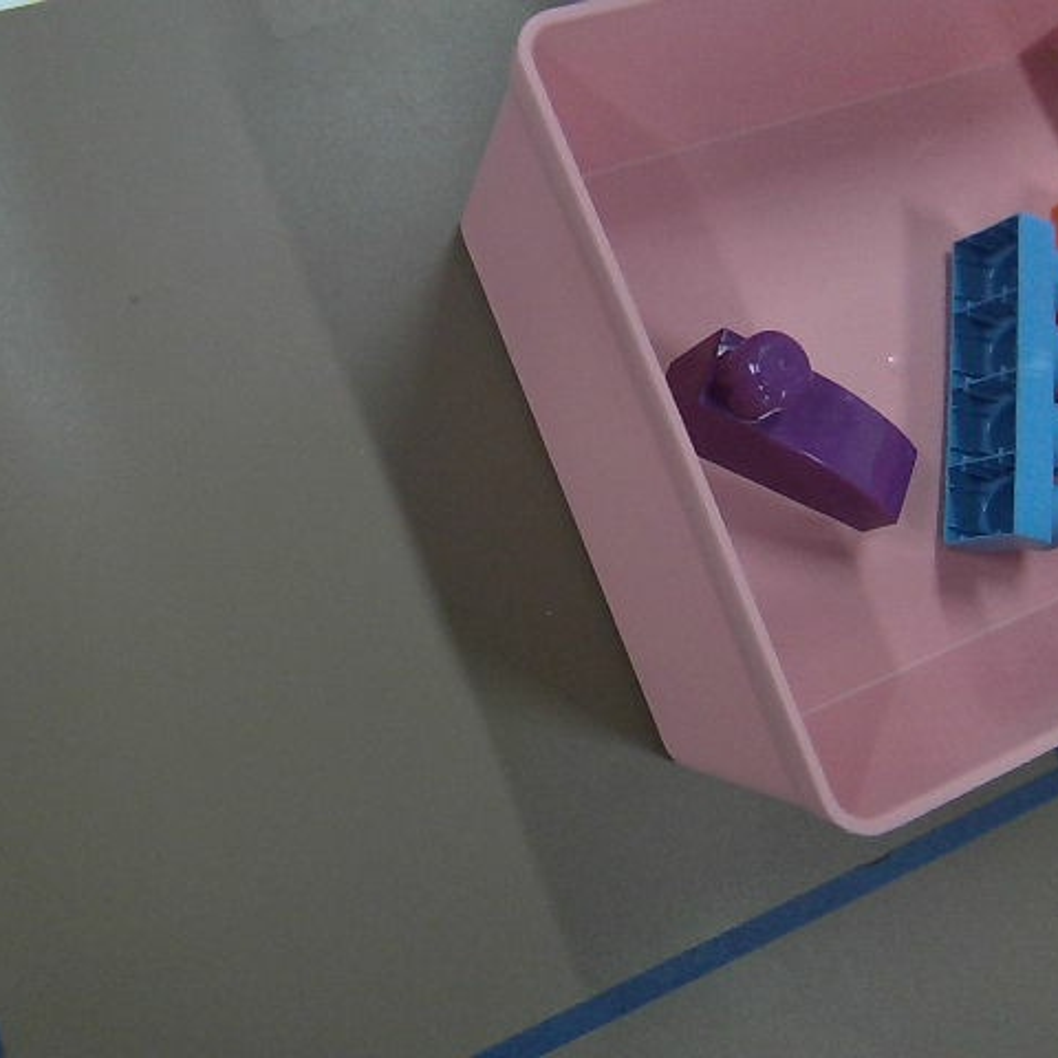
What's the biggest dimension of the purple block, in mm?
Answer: approximately 96 mm
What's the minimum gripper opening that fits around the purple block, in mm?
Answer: approximately 42 mm
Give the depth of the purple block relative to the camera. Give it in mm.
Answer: approximately 344 mm
